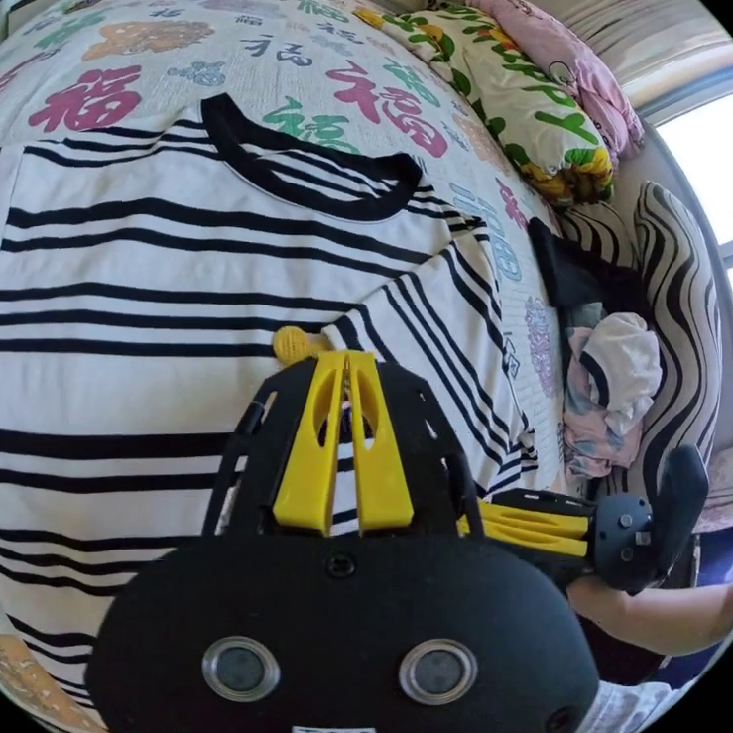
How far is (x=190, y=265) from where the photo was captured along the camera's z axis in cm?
13.7

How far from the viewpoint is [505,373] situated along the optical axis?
28.3 cm

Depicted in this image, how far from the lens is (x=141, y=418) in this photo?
115mm

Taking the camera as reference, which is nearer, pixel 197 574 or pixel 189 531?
pixel 197 574

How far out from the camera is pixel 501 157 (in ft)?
1.68

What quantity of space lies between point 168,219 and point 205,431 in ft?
0.43

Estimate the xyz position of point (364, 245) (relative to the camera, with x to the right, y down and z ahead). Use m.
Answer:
(-0.001, -0.095, 0.207)

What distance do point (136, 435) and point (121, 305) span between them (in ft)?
0.23

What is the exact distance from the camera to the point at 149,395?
0.12 meters

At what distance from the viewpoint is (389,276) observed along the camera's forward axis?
8.68 inches

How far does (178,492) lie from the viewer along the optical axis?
12.0 cm

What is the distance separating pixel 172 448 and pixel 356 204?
0.718ft

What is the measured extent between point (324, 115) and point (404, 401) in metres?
0.31

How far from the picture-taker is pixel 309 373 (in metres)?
0.10

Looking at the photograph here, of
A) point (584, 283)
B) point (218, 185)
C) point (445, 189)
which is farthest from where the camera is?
point (584, 283)

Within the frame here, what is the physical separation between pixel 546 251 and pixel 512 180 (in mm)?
223

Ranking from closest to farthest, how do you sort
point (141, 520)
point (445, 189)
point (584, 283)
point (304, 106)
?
1. point (141, 520)
2. point (304, 106)
3. point (445, 189)
4. point (584, 283)

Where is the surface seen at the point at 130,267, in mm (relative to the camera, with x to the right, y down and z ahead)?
(-133, -54, 115)

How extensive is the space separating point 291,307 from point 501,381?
0.726 feet

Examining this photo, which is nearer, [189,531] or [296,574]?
[296,574]

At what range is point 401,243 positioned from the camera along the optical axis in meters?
0.23

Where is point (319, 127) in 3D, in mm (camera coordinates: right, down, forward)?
(-42, -235, 209)

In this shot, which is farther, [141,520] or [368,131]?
[368,131]
